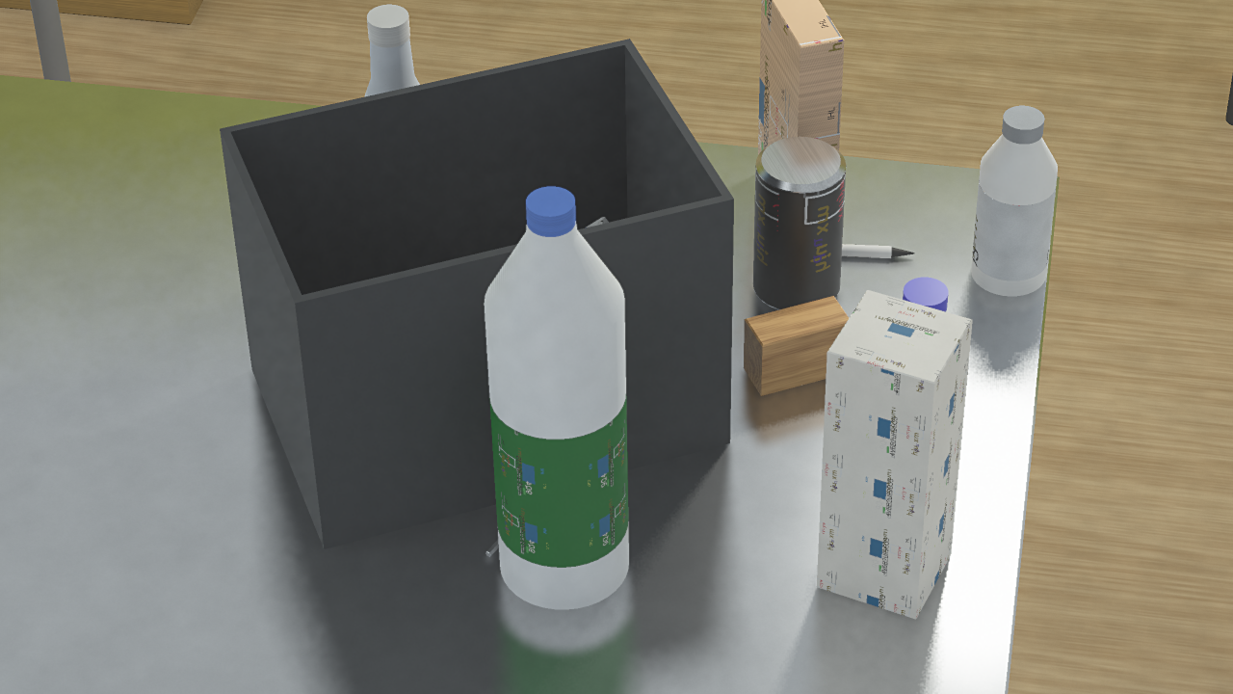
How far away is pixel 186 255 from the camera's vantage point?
2.15 m

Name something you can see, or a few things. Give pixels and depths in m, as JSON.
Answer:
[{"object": "block", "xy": [791, 344], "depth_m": 1.991}, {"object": "can", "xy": [798, 222], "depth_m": 2.023}]

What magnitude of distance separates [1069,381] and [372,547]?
1.24 m

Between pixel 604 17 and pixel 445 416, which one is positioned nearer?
pixel 445 416

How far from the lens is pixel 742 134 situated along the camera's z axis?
3297mm

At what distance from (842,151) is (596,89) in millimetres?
1313

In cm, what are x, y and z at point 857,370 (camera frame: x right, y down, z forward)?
(15.0, 1.5, 172.8)

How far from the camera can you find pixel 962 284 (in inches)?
82.97

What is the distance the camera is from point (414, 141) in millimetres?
1959

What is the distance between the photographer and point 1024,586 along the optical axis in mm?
2725

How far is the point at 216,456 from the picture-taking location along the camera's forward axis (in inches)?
77.75

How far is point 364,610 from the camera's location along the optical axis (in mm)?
1858

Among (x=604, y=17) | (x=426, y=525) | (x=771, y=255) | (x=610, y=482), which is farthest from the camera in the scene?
(x=604, y=17)

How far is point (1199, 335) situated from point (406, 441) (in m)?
1.38

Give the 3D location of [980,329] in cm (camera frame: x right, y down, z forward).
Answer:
(27.1, -1.3, 206.8)

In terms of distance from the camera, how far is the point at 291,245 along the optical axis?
6.490 feet

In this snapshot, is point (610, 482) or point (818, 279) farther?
point (818, 279)

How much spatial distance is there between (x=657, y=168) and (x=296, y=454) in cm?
32.5
